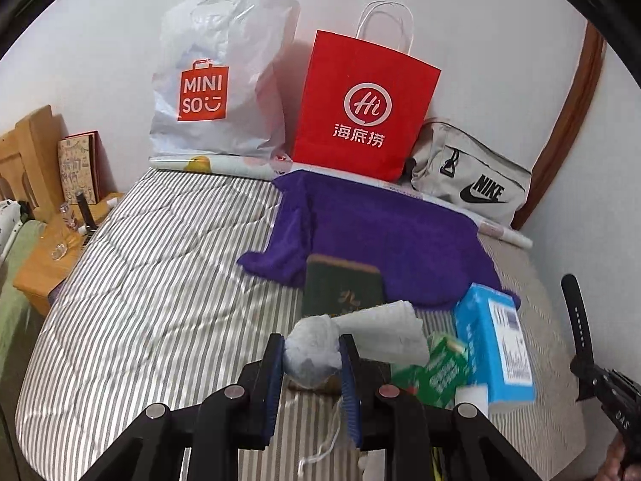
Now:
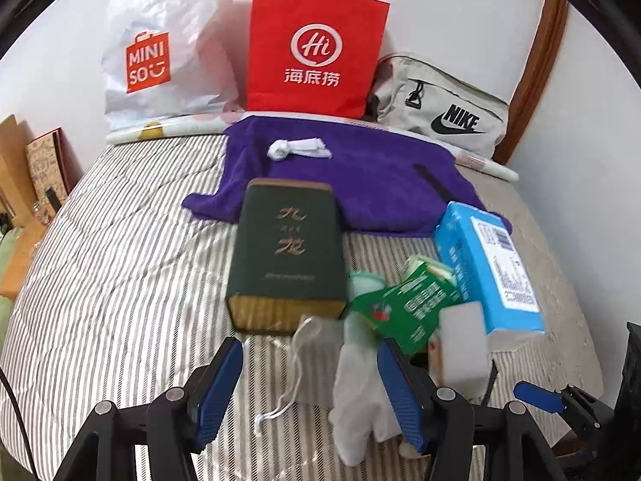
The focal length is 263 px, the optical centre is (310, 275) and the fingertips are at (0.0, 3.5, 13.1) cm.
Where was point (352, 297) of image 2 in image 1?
[391, 373]
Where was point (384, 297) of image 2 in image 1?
[415, 373]
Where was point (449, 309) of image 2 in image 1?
[463, 387]
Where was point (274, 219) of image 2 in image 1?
[335, 302]
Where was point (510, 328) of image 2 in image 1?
[508, 400]
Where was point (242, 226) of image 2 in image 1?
[302, 298]
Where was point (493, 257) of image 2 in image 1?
[502, 338]
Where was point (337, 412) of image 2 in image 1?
[370, 461]
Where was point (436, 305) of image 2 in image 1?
[452, 381]
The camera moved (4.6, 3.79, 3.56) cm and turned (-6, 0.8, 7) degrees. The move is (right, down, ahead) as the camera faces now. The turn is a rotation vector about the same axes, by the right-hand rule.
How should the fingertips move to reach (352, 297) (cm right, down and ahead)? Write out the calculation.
Match in image 1: (391, 373)
Lens distortion: too large to triangulate
Estimated depth: about 18.4 cm
Right of the camera = (x - centre x) * depth / focal length = (352 - 310) * 18.4 / 263 = 2.9 cm
Down from the camera = (y - centre y) * depth / focal length = (297 - 275) * 18.4 / 263 = 1.5 cm
From the fingertips = (right, down, depth) - fingertips = (2.9, 1.5, 18.4) - (0.0, 3.5, 13.1) = (2.9, -2.0, 5.3) cm
Would closing now pinch that exact spot? no
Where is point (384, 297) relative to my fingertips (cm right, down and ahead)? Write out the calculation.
Match in image 1: (415, 373)
Lens distortion: too large to triangulate
Estimated depth: about 18.3 cm
Right of the camera: about 5.4 cm
Down from the camera: about 1.5 cm
From the fingertips = (right, down, depth) - fingertips = (5.4, 1.5, 18.3) - (0.0, 3.5, 13.1) = (5.4, -2.0, 5.2) cm
Would closing now pinch that exact spot? no
